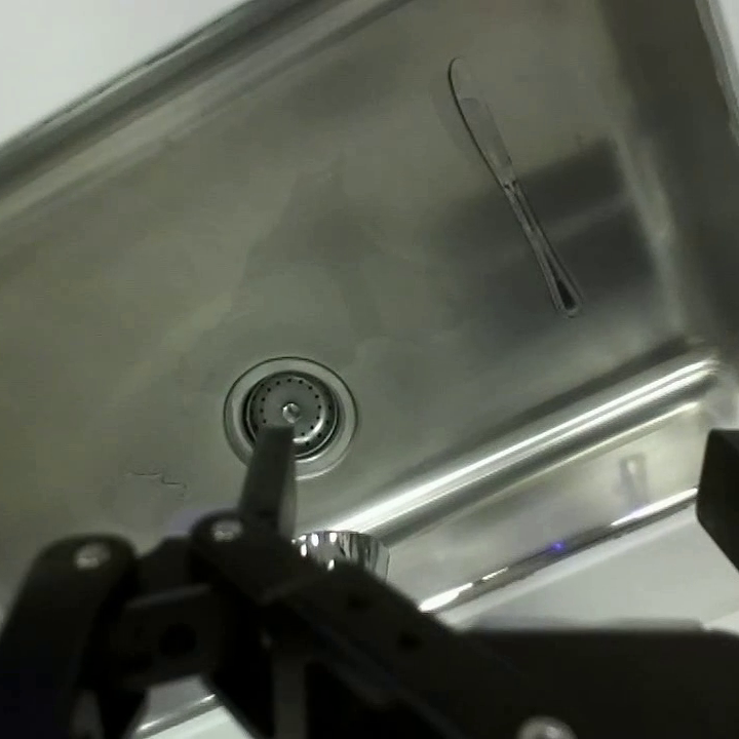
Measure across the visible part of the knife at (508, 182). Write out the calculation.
True size ≈ 22.2 cm
Edge pixels: (451, 63), (572, 314)
Apparent size = √((572 - 451)² + (314 - 63)²) = 279 px
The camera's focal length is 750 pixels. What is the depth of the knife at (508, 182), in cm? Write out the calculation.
Depth = focal length × true size / apparent size = 750 × 22.2 / 279 = 59.7 cm
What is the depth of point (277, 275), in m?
0.603
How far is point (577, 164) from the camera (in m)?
0.575
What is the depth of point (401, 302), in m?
0.618
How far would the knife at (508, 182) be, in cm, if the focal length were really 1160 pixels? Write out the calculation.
Depth = focal length × true size / apparent size = 1160 × 22.2 / 279 = 92.3 cm
